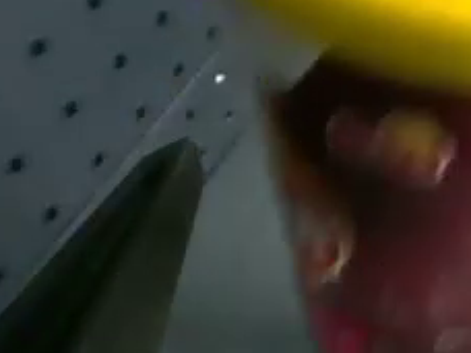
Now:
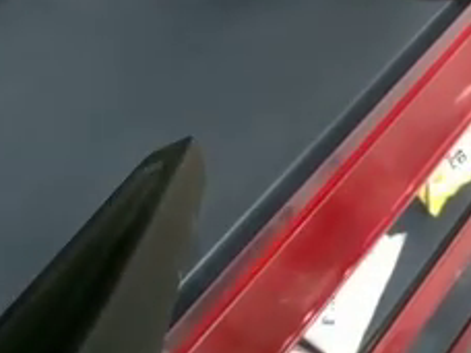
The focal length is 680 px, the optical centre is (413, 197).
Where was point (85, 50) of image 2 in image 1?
out of view
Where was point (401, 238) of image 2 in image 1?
out of view
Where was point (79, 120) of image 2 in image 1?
out of view
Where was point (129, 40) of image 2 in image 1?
out of view
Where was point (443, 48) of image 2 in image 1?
out of view
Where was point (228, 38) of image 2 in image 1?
out of view
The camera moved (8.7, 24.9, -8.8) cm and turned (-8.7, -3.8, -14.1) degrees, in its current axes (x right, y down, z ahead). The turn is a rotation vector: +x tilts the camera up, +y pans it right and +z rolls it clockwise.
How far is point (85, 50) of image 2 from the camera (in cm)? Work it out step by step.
Match in image 1: out of view, so can't triangulate
Estimated depth ≈ 25.2 cm
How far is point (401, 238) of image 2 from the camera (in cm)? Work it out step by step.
Match in image 1: out of view, so can't triangulate
Estimated depth ≈ 67.8 cm
